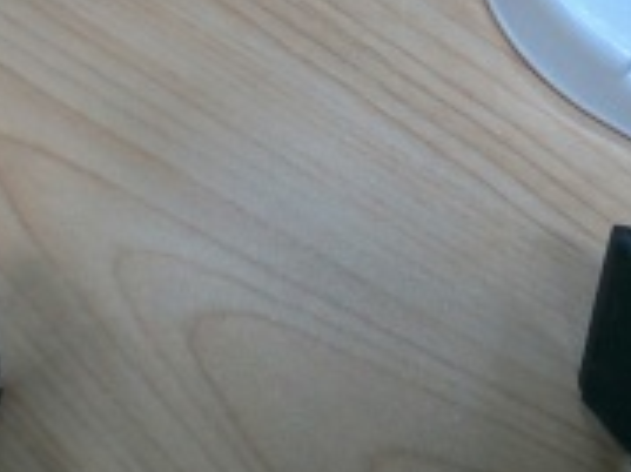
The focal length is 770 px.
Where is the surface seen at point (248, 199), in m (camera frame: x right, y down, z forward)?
(-0.010, -0.006, 0.116)

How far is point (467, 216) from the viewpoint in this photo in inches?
4.64

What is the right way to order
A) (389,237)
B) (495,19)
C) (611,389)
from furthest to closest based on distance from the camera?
(495,19)
(389,237)
(611,389)

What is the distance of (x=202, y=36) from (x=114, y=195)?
3.4 cm

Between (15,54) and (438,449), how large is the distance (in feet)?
0.303

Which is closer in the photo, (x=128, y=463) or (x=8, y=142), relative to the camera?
(x=128, y=463)

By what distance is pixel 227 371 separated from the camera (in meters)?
0.103

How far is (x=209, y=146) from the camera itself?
0.120 metres

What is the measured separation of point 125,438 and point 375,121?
63 mm

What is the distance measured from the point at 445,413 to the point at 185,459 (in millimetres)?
35

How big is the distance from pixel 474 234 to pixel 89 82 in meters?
0.066

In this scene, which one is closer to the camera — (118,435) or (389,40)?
(118,435)

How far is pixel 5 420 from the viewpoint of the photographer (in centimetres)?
9.7

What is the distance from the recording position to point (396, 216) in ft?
0.383

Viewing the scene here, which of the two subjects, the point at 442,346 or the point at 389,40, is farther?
the point at 389,40

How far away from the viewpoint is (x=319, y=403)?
0.335ft

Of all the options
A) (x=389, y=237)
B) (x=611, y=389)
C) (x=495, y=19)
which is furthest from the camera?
(x=495, y=19)

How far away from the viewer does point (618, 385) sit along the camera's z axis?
8.9cm

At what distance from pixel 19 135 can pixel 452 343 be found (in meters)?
0.073

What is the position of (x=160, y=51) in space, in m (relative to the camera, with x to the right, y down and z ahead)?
(-0.027, -0.032, 0.129)

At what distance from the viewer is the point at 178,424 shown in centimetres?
9.9

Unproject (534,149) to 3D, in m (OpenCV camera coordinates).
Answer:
(0.033, -0.013, 0.125)

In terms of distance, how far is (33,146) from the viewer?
11.7cm
